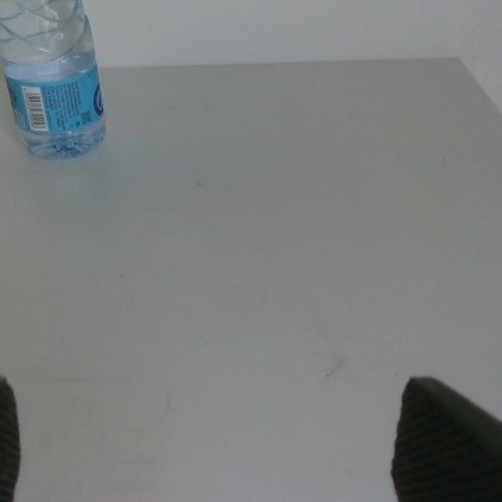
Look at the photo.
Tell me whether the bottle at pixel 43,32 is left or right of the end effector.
Left.

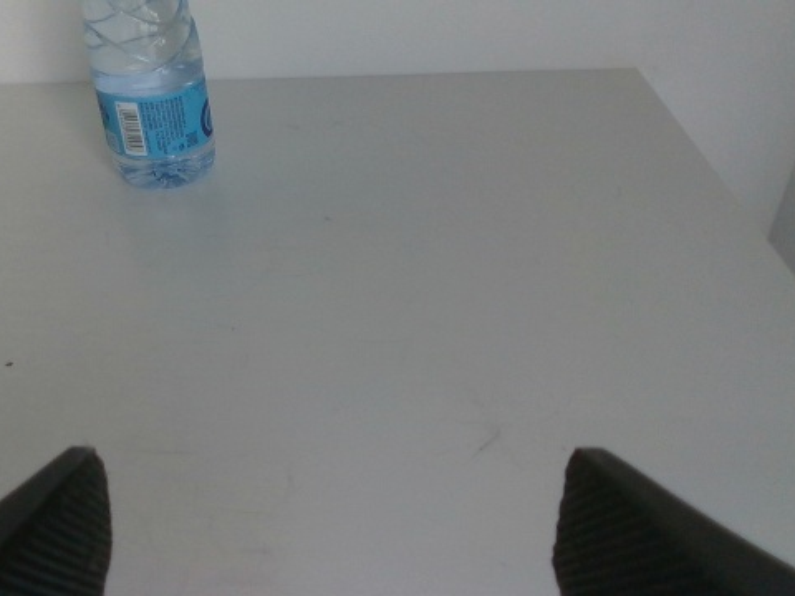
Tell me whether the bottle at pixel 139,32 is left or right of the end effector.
Left.

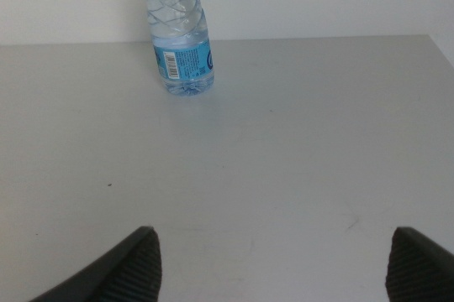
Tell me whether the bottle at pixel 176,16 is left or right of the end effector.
Left.

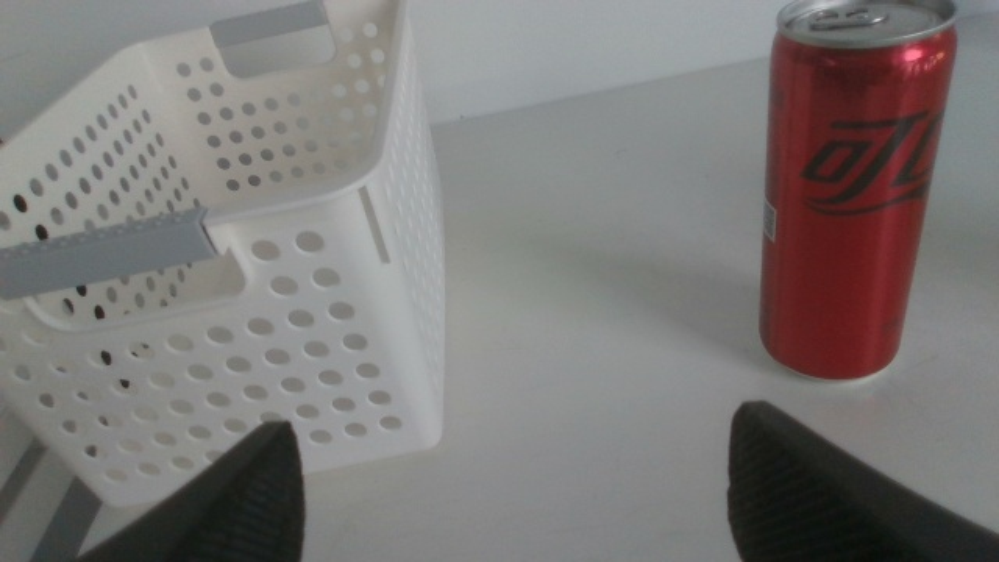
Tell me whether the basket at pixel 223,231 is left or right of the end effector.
Left.

